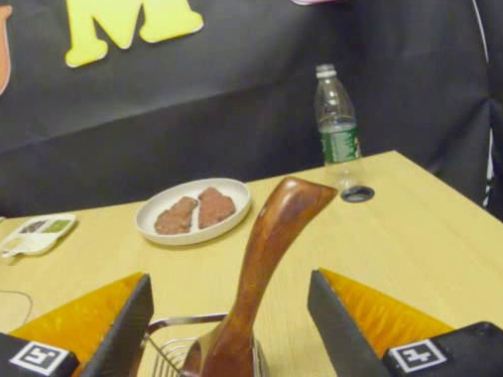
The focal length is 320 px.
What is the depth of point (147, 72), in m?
0.726
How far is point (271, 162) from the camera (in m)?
0.771
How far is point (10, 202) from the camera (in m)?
0.765
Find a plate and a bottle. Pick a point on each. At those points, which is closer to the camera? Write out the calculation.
Plate: pixel (230, 188), depth ~ 60.8 cm
Bottle: pixel (331, 105), depth ~ 46.8 cm
Compare the depths: 46.8 < 60.8
Answer: bottle
